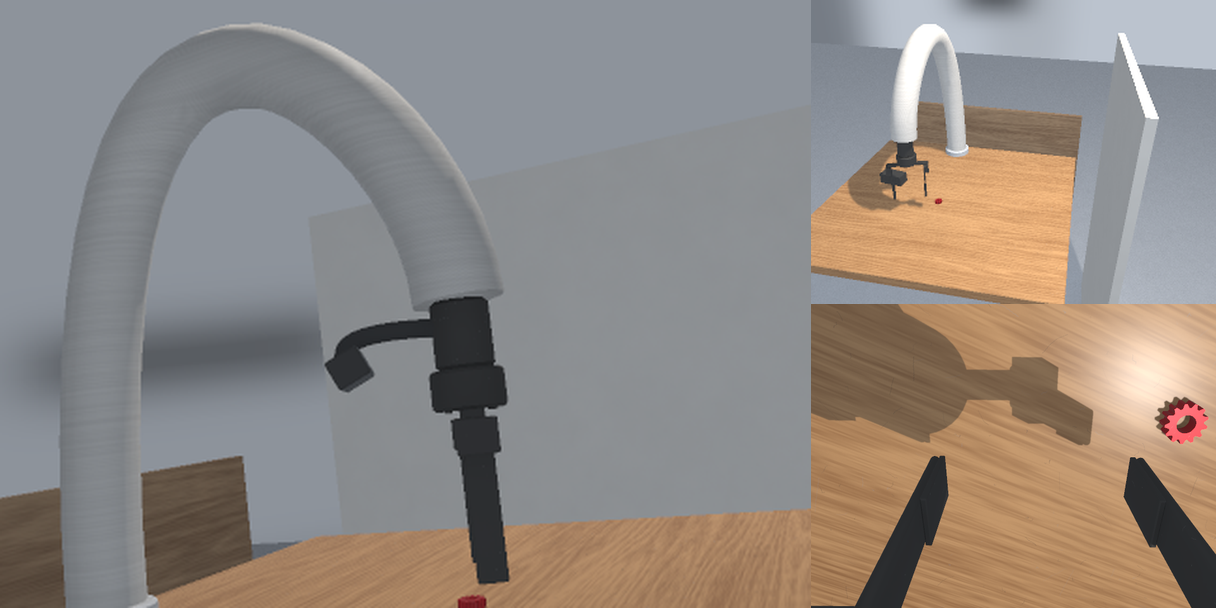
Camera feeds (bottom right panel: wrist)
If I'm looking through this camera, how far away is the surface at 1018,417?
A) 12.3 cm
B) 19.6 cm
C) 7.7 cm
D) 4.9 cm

B

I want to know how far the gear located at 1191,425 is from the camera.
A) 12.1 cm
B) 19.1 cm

B

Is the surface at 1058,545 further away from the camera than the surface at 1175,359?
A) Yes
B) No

A

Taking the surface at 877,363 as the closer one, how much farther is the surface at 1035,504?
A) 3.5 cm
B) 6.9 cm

A

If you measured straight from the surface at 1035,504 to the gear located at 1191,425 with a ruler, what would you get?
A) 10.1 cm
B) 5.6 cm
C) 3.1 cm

A

